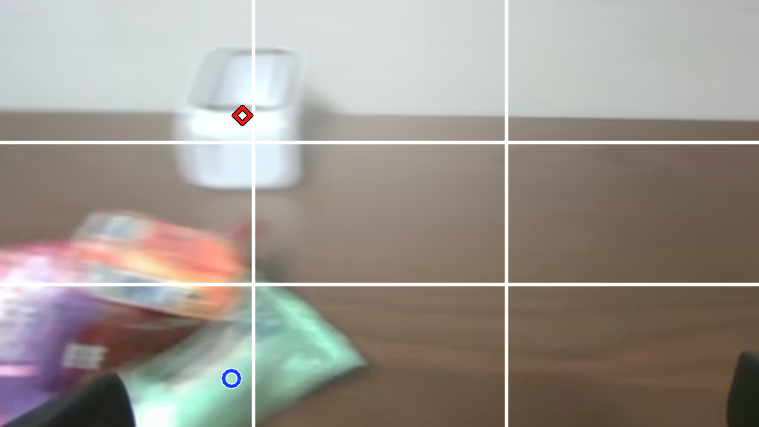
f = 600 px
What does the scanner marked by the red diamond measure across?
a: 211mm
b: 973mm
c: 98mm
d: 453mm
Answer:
c: 98mm
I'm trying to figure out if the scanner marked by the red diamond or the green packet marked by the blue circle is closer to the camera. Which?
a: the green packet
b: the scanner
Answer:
a: the green packet
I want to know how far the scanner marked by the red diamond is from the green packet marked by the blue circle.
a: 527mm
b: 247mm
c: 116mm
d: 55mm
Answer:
b: 247mm
